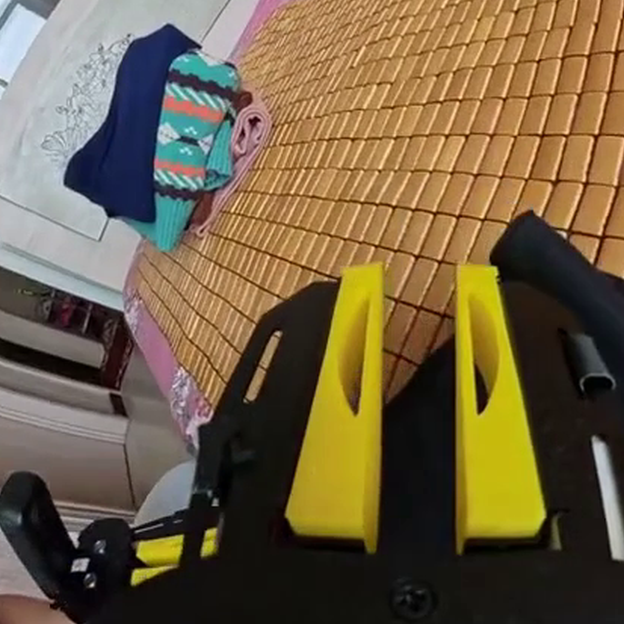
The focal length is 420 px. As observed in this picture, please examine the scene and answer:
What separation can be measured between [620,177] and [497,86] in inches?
6.76

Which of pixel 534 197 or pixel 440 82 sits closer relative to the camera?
pixel 534 197

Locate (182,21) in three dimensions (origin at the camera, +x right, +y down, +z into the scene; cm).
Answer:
(-46.7, -89.6, 114.9)

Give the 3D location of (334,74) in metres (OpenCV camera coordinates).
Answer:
(0.022, -0.373, 0.607)

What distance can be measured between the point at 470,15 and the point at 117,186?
654 mm

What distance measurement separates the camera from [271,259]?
561 millimetres

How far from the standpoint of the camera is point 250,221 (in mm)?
655

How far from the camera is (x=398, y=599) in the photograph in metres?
0.048

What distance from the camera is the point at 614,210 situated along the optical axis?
0.232 m

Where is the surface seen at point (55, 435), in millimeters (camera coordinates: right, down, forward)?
(-1674, 804, 2478)

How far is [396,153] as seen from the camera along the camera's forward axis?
435 mm

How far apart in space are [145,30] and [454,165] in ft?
4.088

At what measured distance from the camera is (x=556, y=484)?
0.191ft

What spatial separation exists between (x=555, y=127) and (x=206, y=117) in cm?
56.8

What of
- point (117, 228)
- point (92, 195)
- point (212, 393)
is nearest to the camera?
point (212, 393)

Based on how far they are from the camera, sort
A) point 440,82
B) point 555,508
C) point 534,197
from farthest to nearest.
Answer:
point 440,82
point 534,197
point 555,508

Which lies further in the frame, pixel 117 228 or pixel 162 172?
pixel 117 228

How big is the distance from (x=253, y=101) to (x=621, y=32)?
2.163ft

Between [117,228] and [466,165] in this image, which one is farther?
[117,228]

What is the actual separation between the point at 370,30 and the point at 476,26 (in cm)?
22.9

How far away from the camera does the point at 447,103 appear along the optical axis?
0.393 metres

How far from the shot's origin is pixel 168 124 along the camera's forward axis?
2.150 ft

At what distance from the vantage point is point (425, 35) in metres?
0.461
